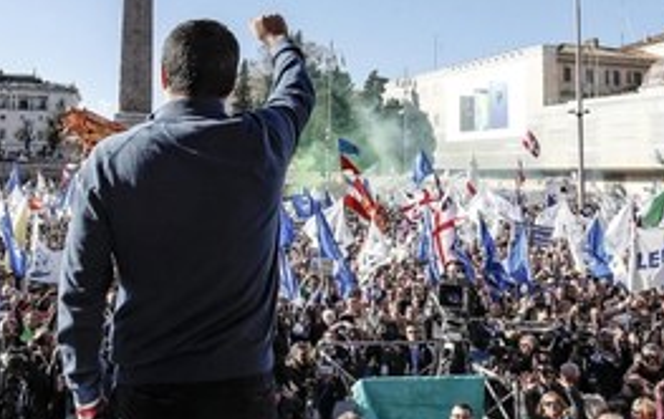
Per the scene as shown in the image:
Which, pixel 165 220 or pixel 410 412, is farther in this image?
pixel 410 412

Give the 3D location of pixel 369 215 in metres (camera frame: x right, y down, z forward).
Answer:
(0.68, 0.11, 17.88)

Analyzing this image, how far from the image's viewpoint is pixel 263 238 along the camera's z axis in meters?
2.32

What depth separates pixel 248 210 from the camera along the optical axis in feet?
7.34

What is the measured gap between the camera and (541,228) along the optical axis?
71.9 ft

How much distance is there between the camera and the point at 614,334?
1399 centimetres

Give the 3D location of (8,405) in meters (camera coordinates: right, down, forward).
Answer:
(-3.49, 2.12, 9.46)

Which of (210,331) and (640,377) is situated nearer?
(210,331)

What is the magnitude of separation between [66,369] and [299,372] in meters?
9.45

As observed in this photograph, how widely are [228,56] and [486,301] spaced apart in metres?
15.9

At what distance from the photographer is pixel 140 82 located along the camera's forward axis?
94.8ft

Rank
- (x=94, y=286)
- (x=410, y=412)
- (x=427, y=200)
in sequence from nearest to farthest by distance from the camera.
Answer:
(x=94, y=286), (x=410, y=412), (x=427, y=200)

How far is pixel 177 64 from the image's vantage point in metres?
2.31

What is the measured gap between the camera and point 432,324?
14.0 meters

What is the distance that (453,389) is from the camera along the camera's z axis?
30.8ft

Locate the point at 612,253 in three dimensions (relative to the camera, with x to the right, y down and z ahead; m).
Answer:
(5.08, 0.78, 17.68)

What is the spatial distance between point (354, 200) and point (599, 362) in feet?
23.2

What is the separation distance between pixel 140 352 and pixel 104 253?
25 cm

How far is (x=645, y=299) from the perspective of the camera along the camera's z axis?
56.6ft

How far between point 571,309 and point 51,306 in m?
8.95

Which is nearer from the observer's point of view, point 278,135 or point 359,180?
point 278,135

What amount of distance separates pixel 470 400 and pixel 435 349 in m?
2.68

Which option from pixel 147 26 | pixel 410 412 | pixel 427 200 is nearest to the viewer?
pixel 410 412
